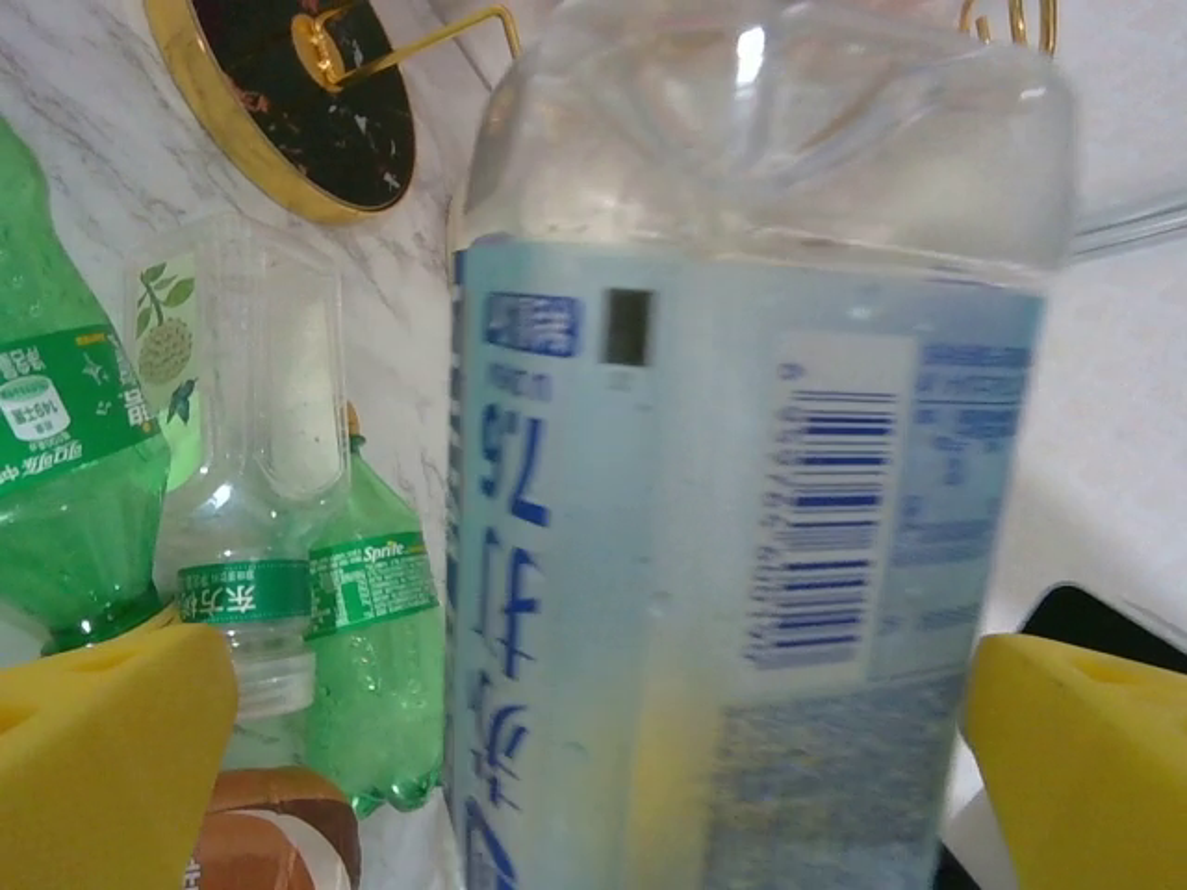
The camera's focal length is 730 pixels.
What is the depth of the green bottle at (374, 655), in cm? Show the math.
Real span ≈ 12.6 cm
Endpoints: (374, 473), (374, 807)
Span in the image = 807 - 473 = 334 px
Distance = focal length * real span / span in the image = 730 * 12.6 / 334 = 27.5 cm
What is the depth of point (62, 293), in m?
0.174
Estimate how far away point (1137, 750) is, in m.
0.067
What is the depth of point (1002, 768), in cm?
8.8
